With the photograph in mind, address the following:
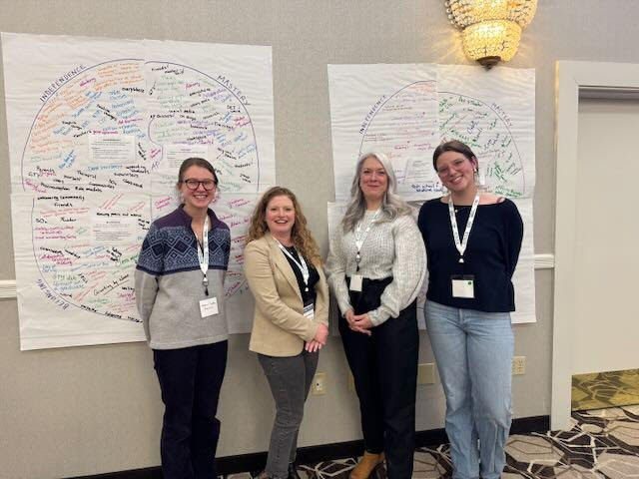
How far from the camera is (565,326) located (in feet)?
7.98

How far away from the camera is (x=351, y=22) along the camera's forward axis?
2117 mm

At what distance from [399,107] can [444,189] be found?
1.61 feet

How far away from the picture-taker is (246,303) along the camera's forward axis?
2.11m

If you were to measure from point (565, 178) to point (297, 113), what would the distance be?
1526 mm

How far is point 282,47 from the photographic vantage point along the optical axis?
6.77ft

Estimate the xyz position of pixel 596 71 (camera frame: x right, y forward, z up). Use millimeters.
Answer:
(1524, 2334, 925)

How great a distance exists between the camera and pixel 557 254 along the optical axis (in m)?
2.39

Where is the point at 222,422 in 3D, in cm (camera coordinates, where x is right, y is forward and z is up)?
(-49, 215, -93)

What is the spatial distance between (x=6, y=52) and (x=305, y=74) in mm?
1311

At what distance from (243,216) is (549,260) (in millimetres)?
1716

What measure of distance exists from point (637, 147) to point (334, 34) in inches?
78.8

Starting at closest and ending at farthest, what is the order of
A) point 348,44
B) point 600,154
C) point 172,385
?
point 172,385 → point 348,44 → point 600,154

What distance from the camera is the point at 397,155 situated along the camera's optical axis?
7.26 ft

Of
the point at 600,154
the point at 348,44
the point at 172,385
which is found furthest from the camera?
the point at 600,154

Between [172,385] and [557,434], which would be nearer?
[172,385]

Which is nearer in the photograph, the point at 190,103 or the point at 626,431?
the point at 190,103

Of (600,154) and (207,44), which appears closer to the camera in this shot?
(207,44)

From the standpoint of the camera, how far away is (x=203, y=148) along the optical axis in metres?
2.02

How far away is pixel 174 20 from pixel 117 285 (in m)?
1.26

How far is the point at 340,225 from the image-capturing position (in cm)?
200

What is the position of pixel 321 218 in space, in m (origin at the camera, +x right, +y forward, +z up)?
(0.01, 2.16, 0.11)

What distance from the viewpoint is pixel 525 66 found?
2299 mm
